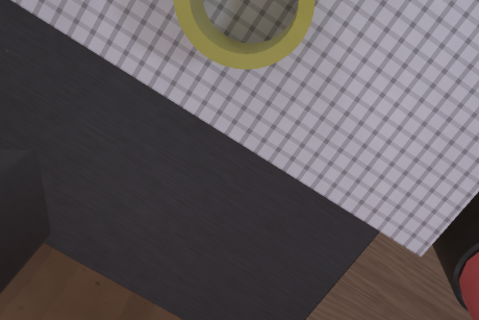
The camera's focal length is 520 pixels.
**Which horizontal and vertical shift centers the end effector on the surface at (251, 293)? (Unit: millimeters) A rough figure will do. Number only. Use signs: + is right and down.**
-47, +267

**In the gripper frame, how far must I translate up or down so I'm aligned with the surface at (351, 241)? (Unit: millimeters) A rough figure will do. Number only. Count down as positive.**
+210

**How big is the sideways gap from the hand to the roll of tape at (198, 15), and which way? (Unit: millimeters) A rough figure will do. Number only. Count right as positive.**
-76

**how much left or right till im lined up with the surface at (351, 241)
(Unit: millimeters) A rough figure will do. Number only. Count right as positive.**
+46

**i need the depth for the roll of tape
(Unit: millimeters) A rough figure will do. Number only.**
382

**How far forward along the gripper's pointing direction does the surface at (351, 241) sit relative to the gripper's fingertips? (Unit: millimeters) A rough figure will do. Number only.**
314

